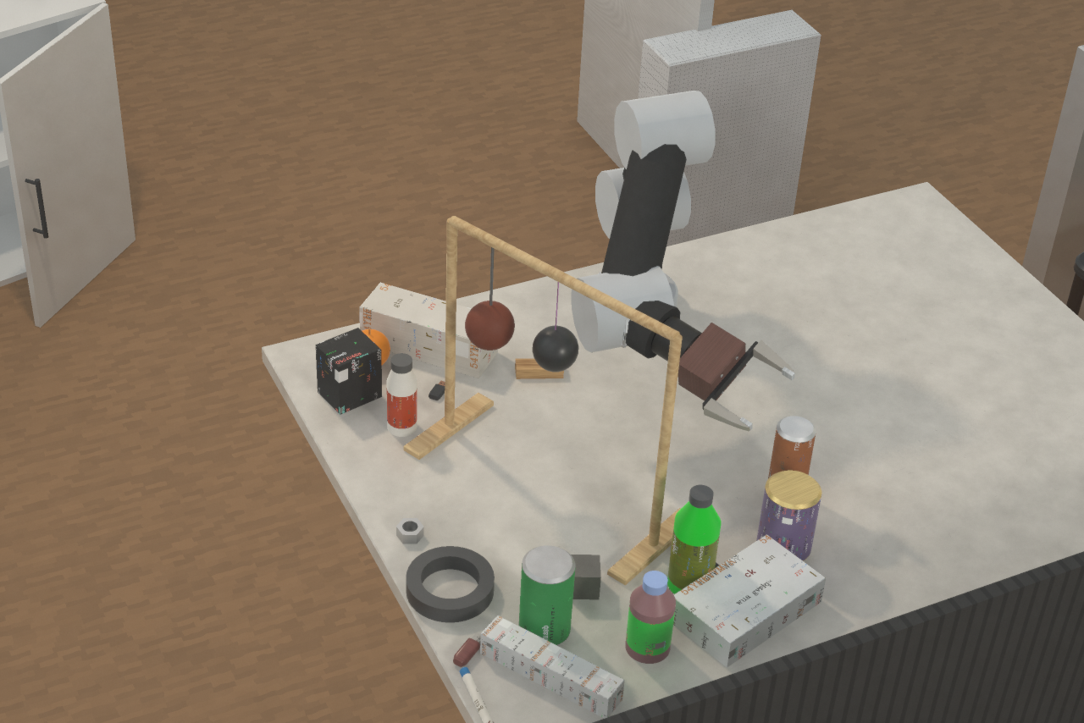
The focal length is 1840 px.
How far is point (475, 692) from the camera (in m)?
2.245
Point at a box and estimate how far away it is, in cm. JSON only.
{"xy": [421, 328], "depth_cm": 271.8}
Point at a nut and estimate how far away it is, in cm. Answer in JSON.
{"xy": [410, 535], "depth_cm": 244.6}
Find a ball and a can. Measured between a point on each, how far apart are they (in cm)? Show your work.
Ball: pixel (555, 349), depth ≈ 237.2 cm
Can: pixel (547, 593), depth ≈ 225.6 cm
Offset in the image plane ≈ 29.9 cm
Depth offset = 237.2 − 225.6 = 11.6 cm
Distance = √(offset in the image plane² + depth offset²) = √(29.9² + 11.6²) = 32.1 cm
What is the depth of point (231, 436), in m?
3.864
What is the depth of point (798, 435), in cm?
245.7
